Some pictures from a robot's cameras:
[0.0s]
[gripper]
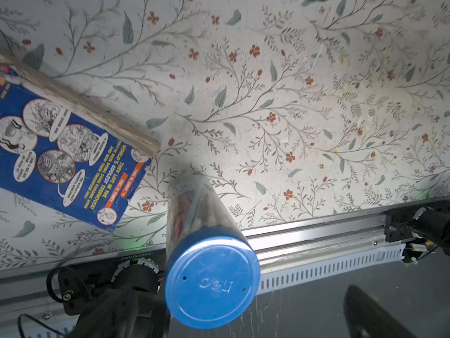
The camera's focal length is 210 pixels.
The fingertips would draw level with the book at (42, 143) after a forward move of 17.0 centimeters.
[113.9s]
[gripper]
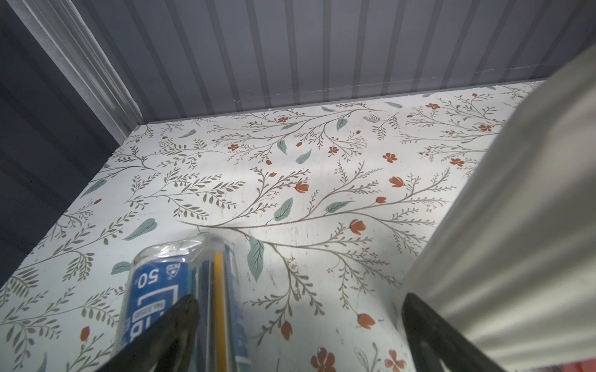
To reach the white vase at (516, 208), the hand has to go right.
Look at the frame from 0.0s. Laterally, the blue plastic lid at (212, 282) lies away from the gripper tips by 1.7 centimeters left.
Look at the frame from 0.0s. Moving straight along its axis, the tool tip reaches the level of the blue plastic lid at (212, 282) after 3.2 centimeters.
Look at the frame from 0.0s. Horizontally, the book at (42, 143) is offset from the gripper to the left.
